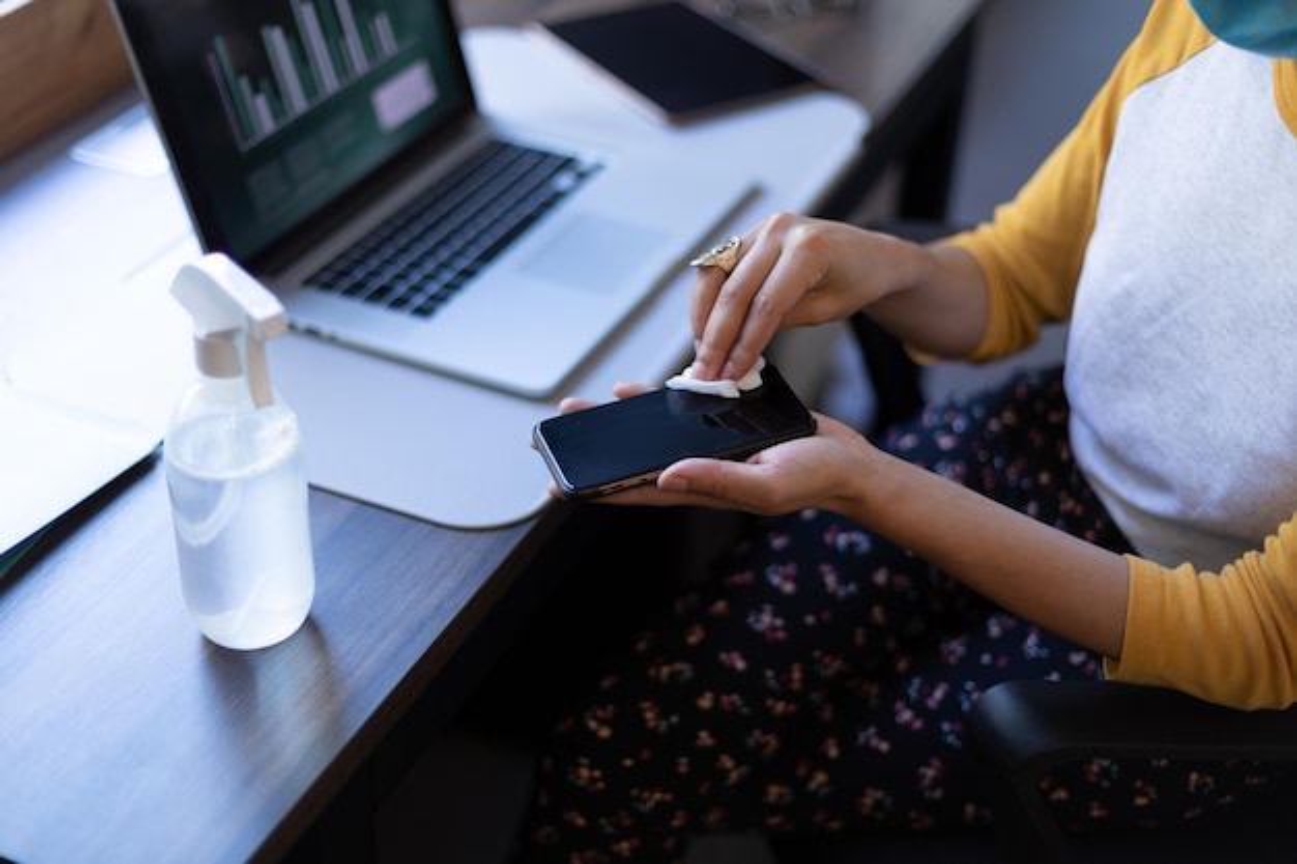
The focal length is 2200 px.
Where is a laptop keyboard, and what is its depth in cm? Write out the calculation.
Location: (452, 228)
Edges: (342, 295), (572, 158)
Apparent span = sqrt((572 - 342)**2 + (295 - 158)**2) = 268 px
True span ~ 16.9 cm
Distance from the camera = focal length * true span / apparent span = 2200 * 16.9 / 268 = 138.7 cm
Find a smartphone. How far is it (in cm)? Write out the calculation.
Location: (666, 434)
Edges: (543, 456), (804, 407)
Apparent span = sqrt((804 - 543)**2 + (456 - 407)**2) = 266 px
True span ~ 13.9 cm
Distance from the camera = focal length * true span / apparent span = 2200 * 13.9 / 266 = 115.0 cm
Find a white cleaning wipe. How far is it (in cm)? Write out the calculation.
Location: (717, 386)
Edges: (668, 386), (759, 380)
Apparent span = sqrt((759 - 668)**2 + (386 - 380)**2) = 91 px
True span ~ 4.9 cm
Distance from the camera = focal length * true span / apparent span = 2200 * 4.9 / 91 = 118.5 cm
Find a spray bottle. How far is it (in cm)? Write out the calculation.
Location: (237, 469)
Edges: (216, 253), (253, 647)
Apparent span = sqrt((253 - 216)**2 + (647 - 253)**2) = 396 px
True span ~ 18.7 cm
Distance from the camera = focal length * true span / apparent span = 2200 * 18.7 / 396 = 103.9 cm
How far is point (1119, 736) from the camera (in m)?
1.080
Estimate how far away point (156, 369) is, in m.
1.255
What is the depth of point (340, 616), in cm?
110.3
